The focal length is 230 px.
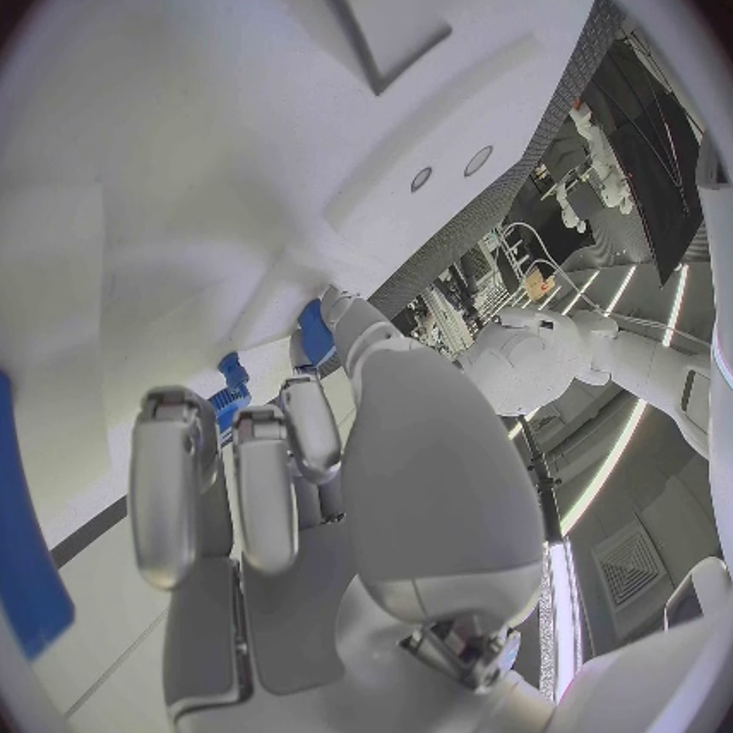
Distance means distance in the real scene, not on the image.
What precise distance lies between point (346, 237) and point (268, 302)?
4.7 centimetres

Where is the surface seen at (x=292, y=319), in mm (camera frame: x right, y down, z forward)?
(-49, -25, 146)

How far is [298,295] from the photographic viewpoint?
0.12 metres

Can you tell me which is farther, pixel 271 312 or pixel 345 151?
pixel 271 312

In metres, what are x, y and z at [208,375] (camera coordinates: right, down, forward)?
(-0.095, 0.003, 0.120)

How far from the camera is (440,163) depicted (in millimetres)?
98

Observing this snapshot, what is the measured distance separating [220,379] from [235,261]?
90 mm

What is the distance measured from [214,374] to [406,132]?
5.63 inches

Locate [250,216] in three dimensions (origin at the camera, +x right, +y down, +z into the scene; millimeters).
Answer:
(-36, -39, 62)

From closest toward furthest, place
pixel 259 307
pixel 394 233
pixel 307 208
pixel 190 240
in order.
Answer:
pixel 190 240, pixel 307 208, pixel 259 307, pixel 394 233

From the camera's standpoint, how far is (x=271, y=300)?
11.1 cm

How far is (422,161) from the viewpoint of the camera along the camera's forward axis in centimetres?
8.9

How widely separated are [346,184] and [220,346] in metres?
0.09

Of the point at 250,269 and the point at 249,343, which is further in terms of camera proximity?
the point at 249,343

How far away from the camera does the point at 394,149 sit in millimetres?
76

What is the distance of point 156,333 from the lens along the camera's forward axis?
6.3cm

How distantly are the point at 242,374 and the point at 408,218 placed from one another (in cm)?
12.7

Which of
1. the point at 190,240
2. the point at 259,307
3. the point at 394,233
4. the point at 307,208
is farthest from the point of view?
the point at 394,233

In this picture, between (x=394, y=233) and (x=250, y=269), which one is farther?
(x=394, y=233)

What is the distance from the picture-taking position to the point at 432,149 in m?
0.09

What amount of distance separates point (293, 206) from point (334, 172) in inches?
0.68

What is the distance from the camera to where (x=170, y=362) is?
8.1cm

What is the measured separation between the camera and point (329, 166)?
6.7cm
